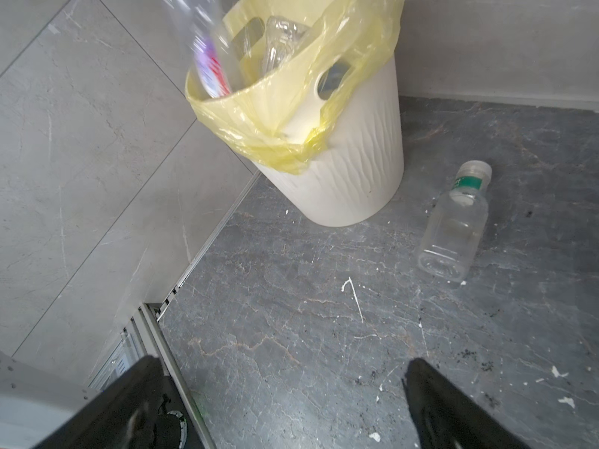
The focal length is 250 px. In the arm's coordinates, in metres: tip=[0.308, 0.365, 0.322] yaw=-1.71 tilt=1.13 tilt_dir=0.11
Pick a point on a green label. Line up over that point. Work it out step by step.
Green label: pixel (467, 181)
Spot straight below the gripper: (394, 394)
Offset right in the image ≈ 0.162 m
Offset up in the image ≈ 0.229 m
Image right, in the arm's axes = (cos(yaw), sin(yaw)) = (cos(-1.71), sin(-1.71)) = (-0.139, -0.990)
Image up, in the arm's axes = (-sin(yaw), cos(yaw)) = (0.990, -0.139)
Move = offset right * image right + offset up * image up = 0.162 * (-0.139, -0.990) + 0.229 * (0.990, -0.139) = (0.204, -0.192) m
New position = tip + move = (0.308, 0.365) + (0.204, -0.192) = (0.512, 0.173) m
Length of the move = sqrt(0.204^2 + (-0.192)^2) = 0.280 m
Lined up before the move (within 0.02 m)? 0.280 >= 0.02, so no
